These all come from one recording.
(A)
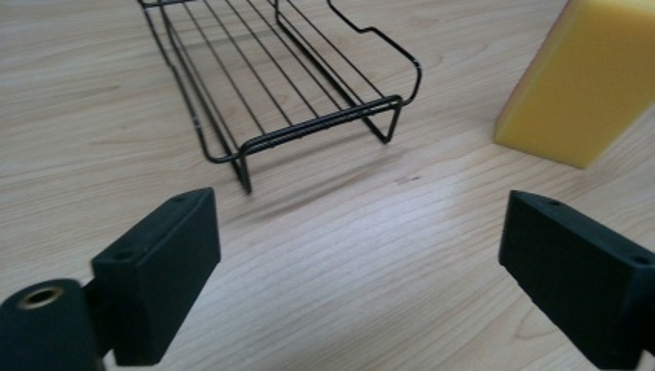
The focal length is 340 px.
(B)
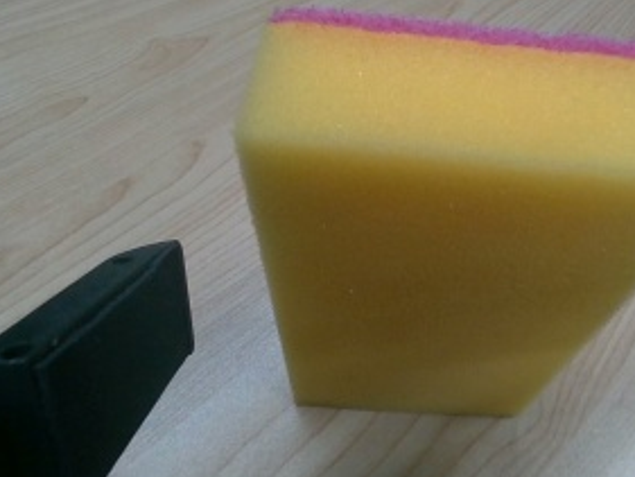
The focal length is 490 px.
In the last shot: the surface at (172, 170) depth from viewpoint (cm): 21
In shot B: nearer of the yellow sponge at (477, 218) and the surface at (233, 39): yellow sponge at (477, 218)
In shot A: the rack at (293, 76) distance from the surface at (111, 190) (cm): 17
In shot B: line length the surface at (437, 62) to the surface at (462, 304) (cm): 4
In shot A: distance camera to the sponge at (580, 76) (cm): 20
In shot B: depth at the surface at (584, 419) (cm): 14
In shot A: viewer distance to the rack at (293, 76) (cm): 29
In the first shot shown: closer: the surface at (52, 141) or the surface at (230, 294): surface at (230, 294)
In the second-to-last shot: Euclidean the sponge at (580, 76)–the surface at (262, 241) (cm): 22
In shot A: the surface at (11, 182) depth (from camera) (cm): 20
